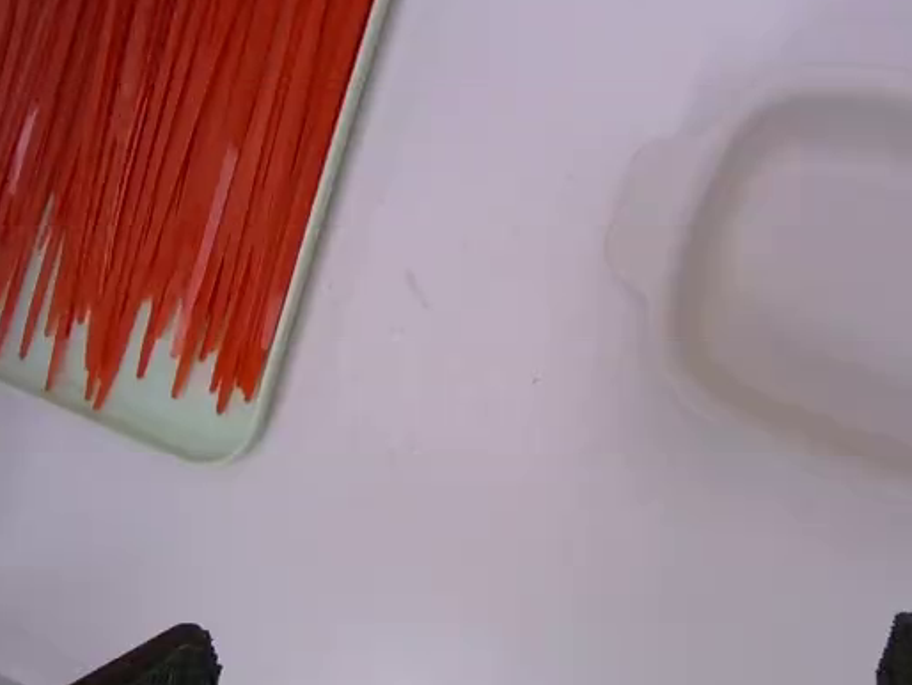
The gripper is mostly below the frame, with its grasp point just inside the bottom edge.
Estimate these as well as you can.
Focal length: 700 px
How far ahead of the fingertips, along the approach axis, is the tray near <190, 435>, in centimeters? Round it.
About 24 centimeters along the axis.

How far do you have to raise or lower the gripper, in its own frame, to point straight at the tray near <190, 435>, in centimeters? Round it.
Move the gripper 10 centimeters down.

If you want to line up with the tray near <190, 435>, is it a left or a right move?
Left, that's it.

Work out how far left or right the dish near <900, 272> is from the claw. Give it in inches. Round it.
Maybe 6 inches to the right.

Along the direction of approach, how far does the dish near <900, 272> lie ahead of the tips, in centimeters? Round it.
Something like 21 centimeters.

